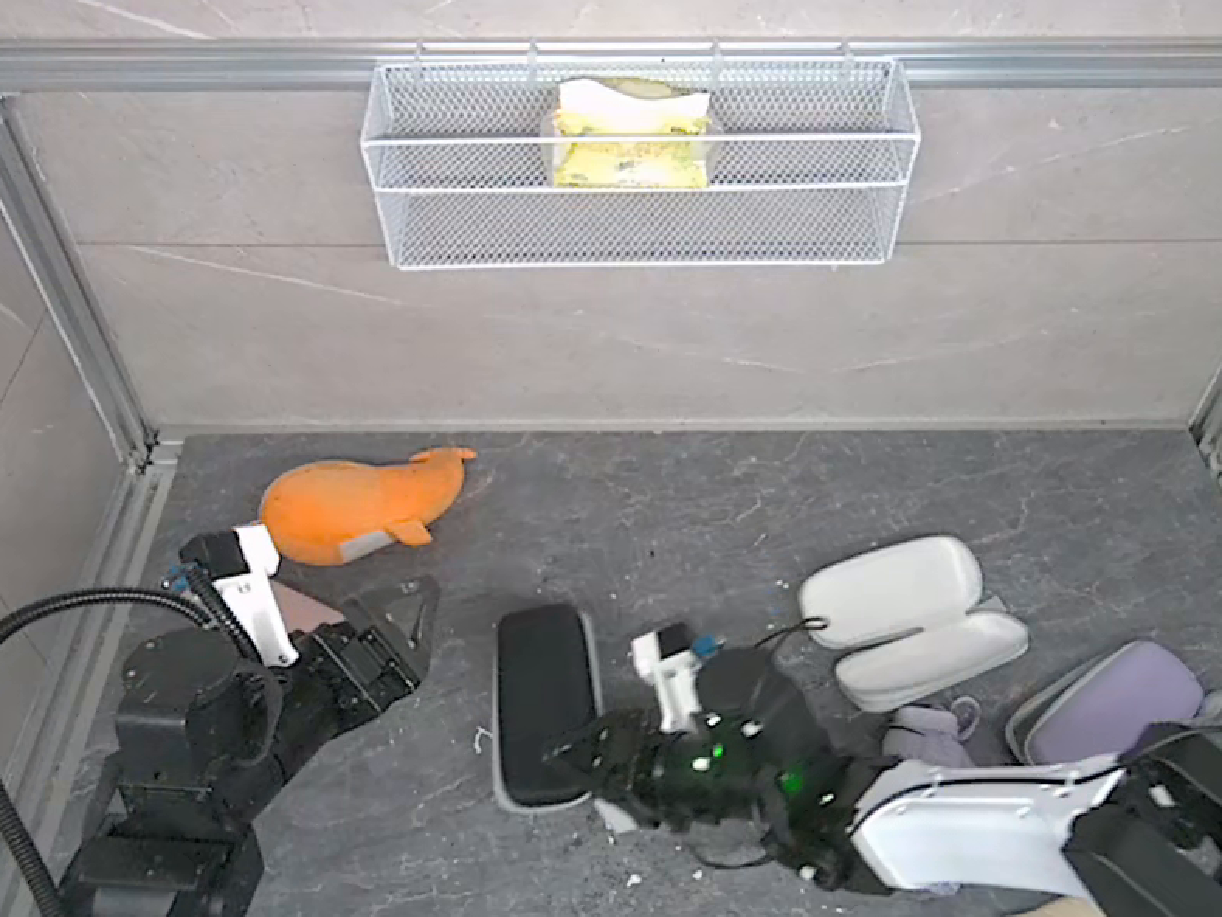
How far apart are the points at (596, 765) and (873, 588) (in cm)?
39.0
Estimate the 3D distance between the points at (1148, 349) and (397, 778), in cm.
87.5
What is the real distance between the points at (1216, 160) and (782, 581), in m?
0.544
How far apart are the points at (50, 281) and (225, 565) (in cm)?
57.3
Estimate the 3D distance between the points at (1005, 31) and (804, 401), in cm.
43.1
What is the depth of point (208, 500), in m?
1.183
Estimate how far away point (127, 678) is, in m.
0.566
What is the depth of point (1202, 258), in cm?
109.8
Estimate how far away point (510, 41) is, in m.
0.928
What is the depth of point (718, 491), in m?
1.182
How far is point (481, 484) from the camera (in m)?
1.189
